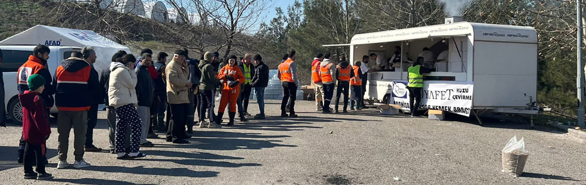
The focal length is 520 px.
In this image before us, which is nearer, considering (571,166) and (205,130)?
(571,166)

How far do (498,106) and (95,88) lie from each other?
9.07 meters

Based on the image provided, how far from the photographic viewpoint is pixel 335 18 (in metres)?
29.0

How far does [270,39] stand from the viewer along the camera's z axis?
2670 cm

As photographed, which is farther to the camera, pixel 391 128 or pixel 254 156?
pixel 391 128

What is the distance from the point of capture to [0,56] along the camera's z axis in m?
7.22

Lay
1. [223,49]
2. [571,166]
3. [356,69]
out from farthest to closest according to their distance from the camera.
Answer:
[223,49] → [356,69] → [571,166]

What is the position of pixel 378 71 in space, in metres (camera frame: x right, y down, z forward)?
(2.72, -0.67, 16.50)

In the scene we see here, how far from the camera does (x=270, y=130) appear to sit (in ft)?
35.1

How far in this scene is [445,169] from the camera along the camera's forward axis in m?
7.07

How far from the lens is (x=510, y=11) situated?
15477 millimetres

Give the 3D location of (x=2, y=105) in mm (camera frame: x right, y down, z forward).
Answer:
(-4136, 183, 7422)

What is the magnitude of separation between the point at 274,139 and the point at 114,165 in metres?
3.17

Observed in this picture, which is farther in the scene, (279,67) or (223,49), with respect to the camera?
(223,49)

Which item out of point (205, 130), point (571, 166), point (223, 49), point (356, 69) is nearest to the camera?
point (571, 166)

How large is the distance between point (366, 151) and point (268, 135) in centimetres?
237

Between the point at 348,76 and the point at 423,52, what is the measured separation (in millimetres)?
2433

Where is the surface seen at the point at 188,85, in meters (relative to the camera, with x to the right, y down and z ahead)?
(-1.74, -0.12, 8.70)

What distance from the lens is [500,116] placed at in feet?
46.3

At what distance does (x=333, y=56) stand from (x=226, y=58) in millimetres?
7069

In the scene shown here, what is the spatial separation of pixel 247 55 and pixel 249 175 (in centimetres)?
601

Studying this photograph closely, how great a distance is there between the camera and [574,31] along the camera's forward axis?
43.2ft

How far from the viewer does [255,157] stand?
7734 millimetres
